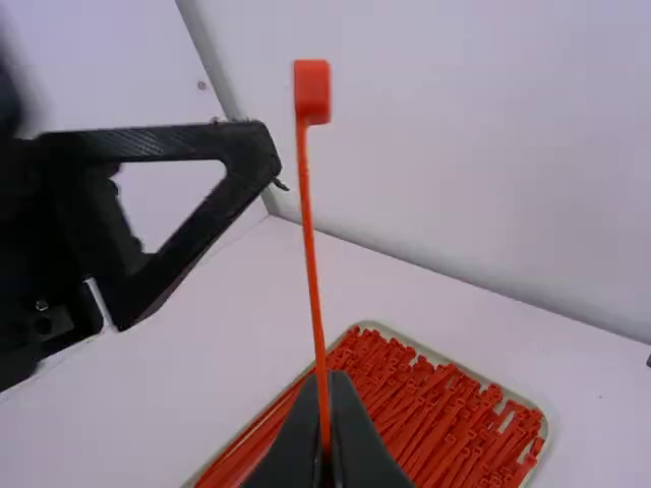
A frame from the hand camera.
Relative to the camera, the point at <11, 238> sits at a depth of 5 inches.
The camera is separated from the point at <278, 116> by 28 inches.
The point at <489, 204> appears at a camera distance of 20 inches.
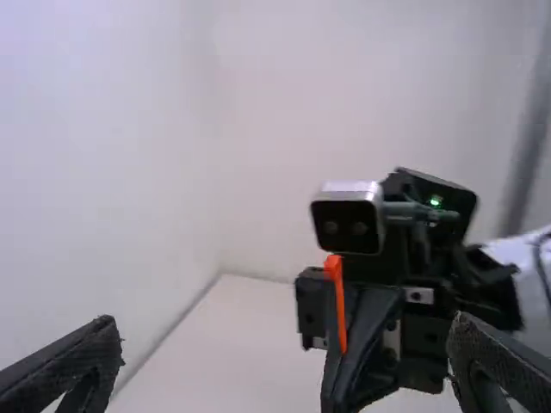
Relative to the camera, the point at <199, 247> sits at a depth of 37 inches.
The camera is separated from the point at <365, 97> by 33 inches.
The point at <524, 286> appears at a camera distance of 11 inches.
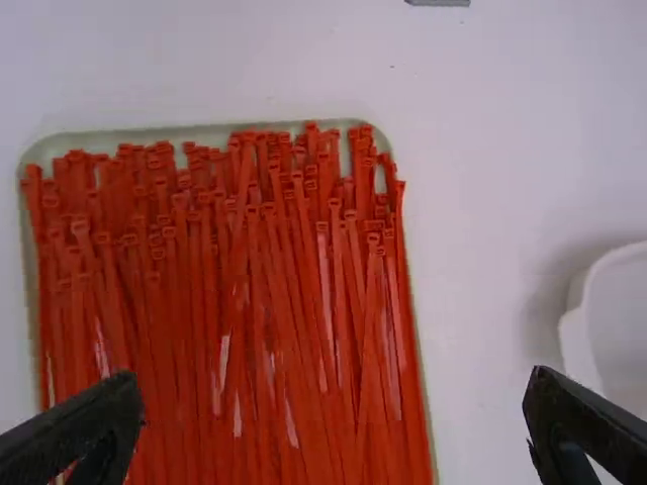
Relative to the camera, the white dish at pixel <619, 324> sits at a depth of 14 inches.
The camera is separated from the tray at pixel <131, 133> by 11 inches.
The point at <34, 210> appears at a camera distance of 10 inches.
